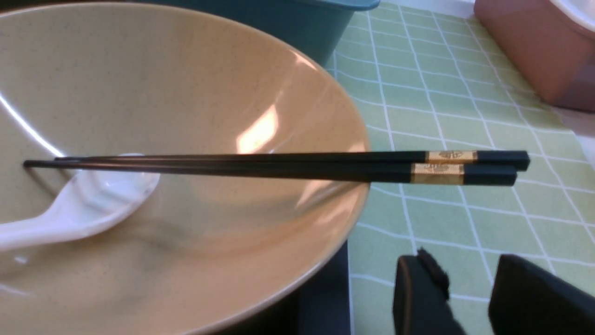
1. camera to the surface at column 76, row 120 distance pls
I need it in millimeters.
The camera is 254 mm from the surface at column 76, row 120.
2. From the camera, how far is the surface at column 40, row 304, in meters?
Roughly 0.186 m.
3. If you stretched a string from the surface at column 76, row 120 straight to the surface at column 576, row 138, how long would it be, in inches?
The distance is about 16.5 in.
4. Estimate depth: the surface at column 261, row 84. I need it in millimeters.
Its depth is about 257 mm.
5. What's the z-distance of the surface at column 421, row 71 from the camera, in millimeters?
Estimated at 442 mm.
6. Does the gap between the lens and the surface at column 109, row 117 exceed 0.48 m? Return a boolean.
false
